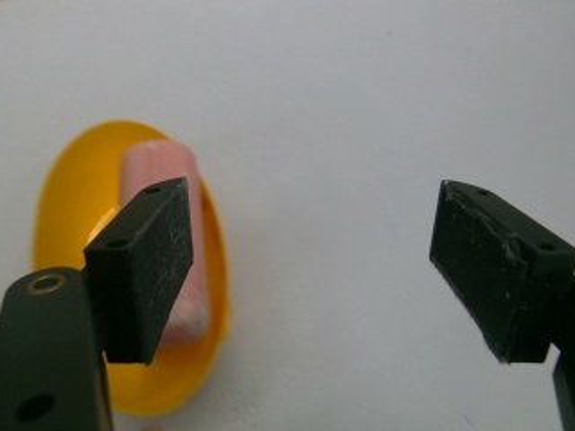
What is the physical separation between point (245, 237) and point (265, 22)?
19.4 cm

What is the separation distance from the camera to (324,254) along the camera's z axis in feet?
0.733

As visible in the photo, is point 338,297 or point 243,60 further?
point 243,60

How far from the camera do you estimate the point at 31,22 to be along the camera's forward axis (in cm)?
28.0

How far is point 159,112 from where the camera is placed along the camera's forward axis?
257 millimetres

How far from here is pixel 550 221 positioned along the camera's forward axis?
0.837ft

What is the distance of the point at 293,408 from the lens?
0.183m

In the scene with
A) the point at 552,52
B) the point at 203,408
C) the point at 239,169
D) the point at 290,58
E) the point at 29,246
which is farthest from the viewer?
the point at 552,52

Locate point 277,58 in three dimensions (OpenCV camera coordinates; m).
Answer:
(-0.007, -0.120, 0.296)

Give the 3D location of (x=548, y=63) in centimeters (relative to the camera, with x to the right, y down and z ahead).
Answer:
(22.7, -13.2, 33.5)

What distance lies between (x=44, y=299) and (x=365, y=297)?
0.563 ft

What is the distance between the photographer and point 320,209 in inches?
9.33

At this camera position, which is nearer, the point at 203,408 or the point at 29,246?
the point at 203,408

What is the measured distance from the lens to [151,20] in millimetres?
297

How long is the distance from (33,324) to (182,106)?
8.64 inches

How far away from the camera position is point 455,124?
286 mm

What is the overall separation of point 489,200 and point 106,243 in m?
0.086

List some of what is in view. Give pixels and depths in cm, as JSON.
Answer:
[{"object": "pink roll", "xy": [162, 166], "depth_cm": 16.9}, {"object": "yellow dish", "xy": [65, 193], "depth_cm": 16.9}]
